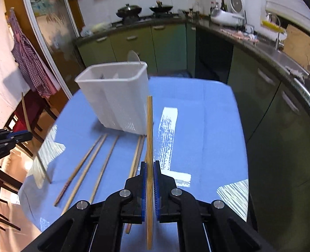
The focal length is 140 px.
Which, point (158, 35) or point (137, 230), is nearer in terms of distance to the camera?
point (137, 230)

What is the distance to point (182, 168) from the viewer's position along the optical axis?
0.264 meters

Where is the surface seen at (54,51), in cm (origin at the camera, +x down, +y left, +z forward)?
(-69.7, 89.3, 85.3)

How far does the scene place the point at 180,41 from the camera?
140.9 cm

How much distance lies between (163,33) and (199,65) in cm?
55.7

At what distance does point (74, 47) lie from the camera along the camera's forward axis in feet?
3.901

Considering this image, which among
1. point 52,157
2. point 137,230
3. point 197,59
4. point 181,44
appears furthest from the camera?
point 181,44

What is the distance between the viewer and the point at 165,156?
0.285m

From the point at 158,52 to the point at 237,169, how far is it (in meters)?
1.607

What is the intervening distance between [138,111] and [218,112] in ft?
0.741

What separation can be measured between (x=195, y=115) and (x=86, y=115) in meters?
0.335

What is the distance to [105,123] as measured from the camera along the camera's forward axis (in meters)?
0.336

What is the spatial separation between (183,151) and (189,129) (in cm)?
6.3

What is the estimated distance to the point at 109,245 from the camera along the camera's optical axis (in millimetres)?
34

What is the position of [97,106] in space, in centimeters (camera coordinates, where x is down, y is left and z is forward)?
(-4.4, 13.0, 28.7)

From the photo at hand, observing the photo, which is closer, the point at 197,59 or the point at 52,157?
the point at 52,157

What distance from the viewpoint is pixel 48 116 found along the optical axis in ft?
5.305

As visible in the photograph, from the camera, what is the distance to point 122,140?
0.325 metres

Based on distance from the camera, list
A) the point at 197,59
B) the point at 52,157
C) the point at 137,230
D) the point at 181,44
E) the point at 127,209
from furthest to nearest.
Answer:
the point at 181,44 → the point at 197,59 → the point at 52,157 → the point at 137,230 → the point at 127,209

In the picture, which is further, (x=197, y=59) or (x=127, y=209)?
(x=197, y=59)

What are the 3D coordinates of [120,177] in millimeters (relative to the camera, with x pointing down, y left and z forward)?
(106, 71, 265)

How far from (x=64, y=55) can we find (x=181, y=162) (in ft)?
4.708

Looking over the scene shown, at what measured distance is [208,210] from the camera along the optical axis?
0.060 m
